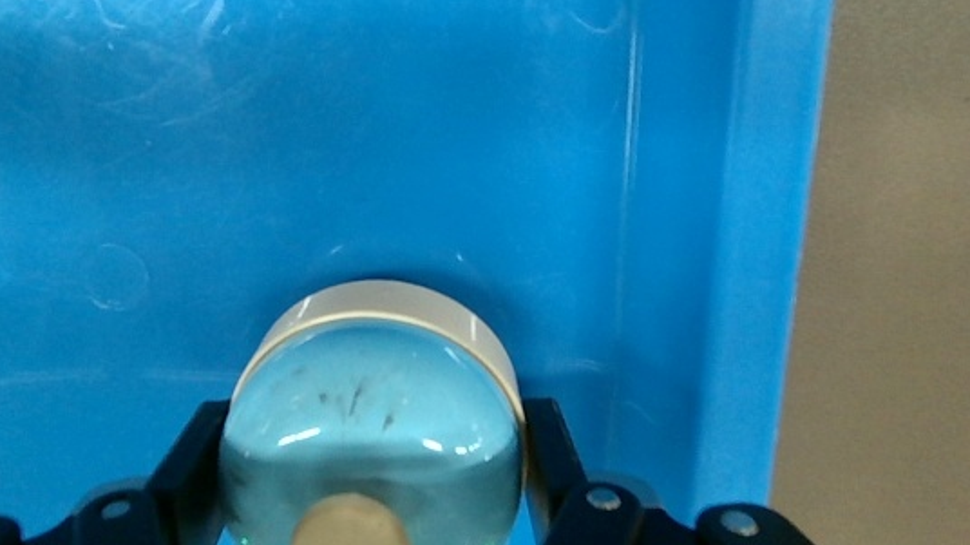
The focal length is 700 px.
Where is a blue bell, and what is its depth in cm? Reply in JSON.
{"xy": [371, 449], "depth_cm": 12.0}
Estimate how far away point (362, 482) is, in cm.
11.9
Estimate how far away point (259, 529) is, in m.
0.12
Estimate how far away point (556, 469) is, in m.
0.12
